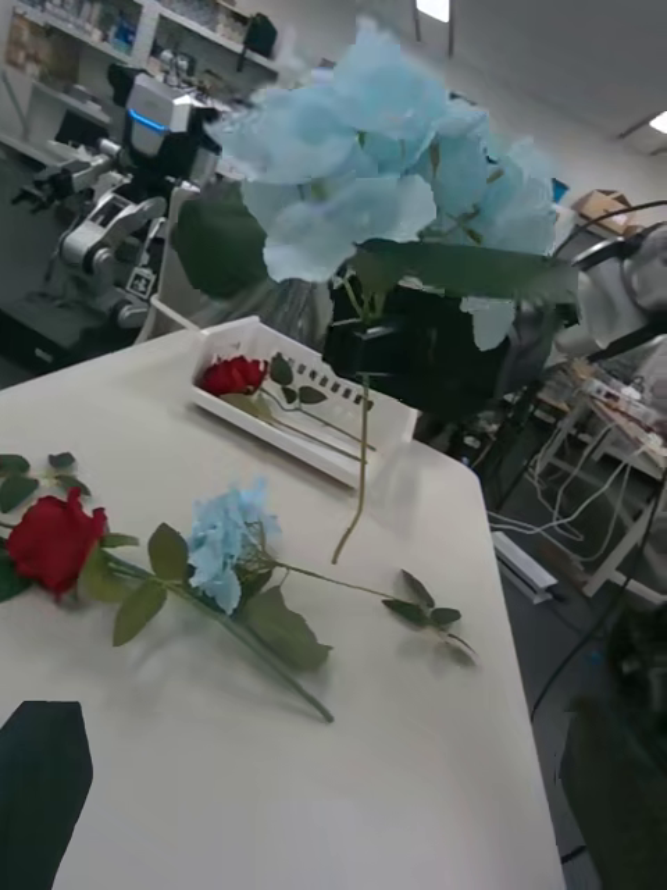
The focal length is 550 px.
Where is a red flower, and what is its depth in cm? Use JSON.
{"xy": [57, 537], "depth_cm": 42.5}
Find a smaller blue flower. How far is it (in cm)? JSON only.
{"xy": [231, 534], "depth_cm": 50.7}
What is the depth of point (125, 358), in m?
0.927
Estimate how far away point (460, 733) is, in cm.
52.1
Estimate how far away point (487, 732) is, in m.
0.537
